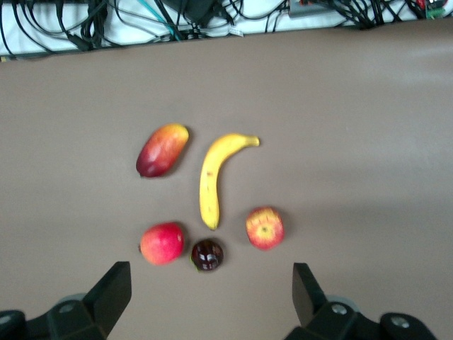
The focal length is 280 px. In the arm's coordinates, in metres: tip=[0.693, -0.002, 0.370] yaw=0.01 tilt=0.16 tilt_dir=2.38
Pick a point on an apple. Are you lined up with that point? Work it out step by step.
Apple: pixel (265, 228)
Going straight down, the gripper lands at: (246, 209)
Gap right in the image ≈ 0.037 m
Gap up in the image ≈ -0.026 m
Image right, in the arm's axes = (cos(yaw), sin(yaw)) = (cos(0.01), sin(0.01)) = (1.000, 0.010)
Image up, in the arm's axes = (-sin(yaw), cos(yaw)) = (-0.010, 1.000)
Move = gap right × image right + gap up × image up = 0.037 × (1.000, 0.010) + (-0.026) × (-0.010, 1.000) = (0.037, -0.026) m
Goal = tip + move = (0.693, -0.002) + (0.037, -0.026) = (0.730, -0.028) m
Length of the move = √(0.037² + (-0.026)²) = 0.045 m
Lined up (within 0.02 m)? 0.045 ≥ 0.02, so no
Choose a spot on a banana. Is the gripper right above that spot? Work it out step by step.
Banana: pixel (210, 176)
Going straight down, the gripper lands at: (246, 209)
Gap right in the image ≈ -0.060 m
Gap up in the image ≈ 0.064 m
Image right, in the arm's axes = (cos(yaw), sin(yaw)) = (cos(0.01), sin(0.01)) = (1.000, 0.010)
Image up, in the arm's axes = (-sin(yaw), cos(yaw)) = (-0.010, 1.000)
Move = gap right × image right + gap up × image up = -0.060 × (1.000, 0.010) + 0.064 × (-0.010, 1.000) = (-0.061, 0.063) m
Goal = tip + move = (0.693, -0.002) + (-0.061, 0.063) = (0.632, 0.061) m
Length of the move = √((-0.061)² + 0.063²) = 0.088 m
Lined up (within 0.02 m)? 0.088 ≥ 0.02, so no
